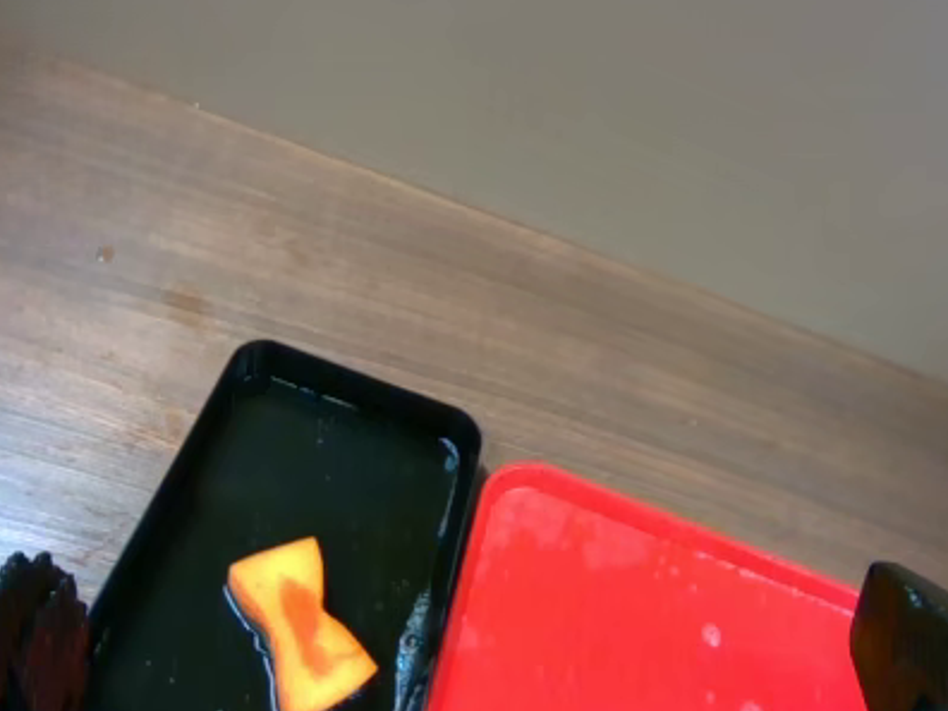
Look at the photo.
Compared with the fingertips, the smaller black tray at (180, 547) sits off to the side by 178 millimetres to the left.
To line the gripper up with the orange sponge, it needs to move 95 millimetres to the left.
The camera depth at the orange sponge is 434 millimetres.
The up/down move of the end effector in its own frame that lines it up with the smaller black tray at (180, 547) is 256 millimetres down.
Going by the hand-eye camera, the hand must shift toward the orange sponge down.
